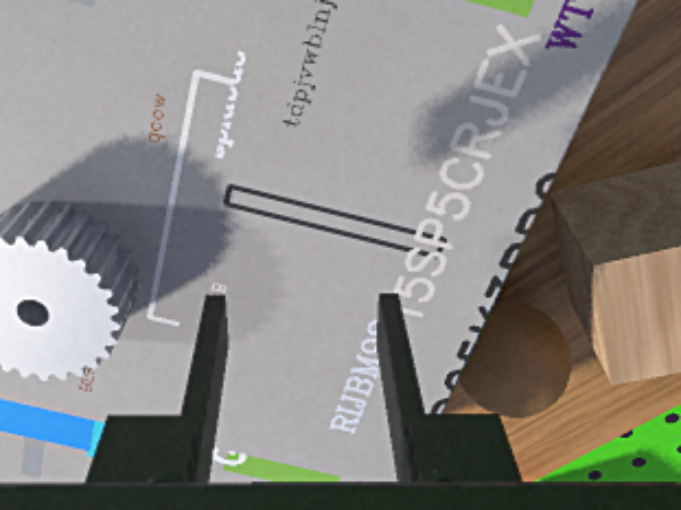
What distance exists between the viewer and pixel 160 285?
0.182 metres

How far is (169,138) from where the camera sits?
0.524 ft

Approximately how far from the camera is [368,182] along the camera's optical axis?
16.6cm

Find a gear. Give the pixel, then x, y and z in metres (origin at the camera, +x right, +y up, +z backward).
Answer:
(53, 274), at (-0.067, -0.005, -0.158)

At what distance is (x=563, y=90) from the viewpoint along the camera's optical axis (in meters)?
0.154

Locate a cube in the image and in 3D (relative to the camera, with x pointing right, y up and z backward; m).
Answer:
[664,272], at (0.098, -0.005, -0.218)

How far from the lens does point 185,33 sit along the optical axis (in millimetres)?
146

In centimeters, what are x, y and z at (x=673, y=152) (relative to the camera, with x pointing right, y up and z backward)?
(11.7, 3.7, -25.0)

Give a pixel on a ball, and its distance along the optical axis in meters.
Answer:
(517,362), 0.250 meters

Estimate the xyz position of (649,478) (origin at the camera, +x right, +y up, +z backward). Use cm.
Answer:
(14.0, -10.1, -33.6)

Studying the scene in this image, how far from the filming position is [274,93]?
15.4 centimetres

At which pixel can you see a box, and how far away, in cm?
(134, 90), 15.3 cm

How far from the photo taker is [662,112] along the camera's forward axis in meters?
0.242

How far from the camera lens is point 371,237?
174mm
